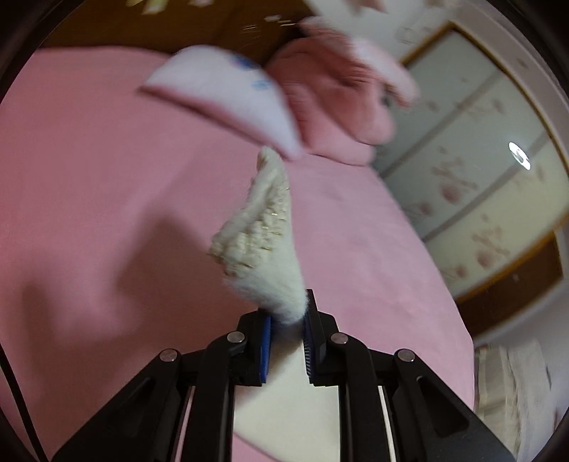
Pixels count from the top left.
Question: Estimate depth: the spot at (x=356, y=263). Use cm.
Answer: Around 44.1 cm

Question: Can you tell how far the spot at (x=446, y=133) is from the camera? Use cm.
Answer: Around 139.3 cm

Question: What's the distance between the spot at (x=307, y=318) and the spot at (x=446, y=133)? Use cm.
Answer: Around 219.5 cm

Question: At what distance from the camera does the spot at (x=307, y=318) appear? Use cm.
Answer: Around 9.4 cm

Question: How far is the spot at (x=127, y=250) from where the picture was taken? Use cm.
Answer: Around 17.2 cm

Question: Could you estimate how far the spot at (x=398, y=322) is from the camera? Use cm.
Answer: Around 43.1 cm

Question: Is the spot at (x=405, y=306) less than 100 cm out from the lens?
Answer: Yes

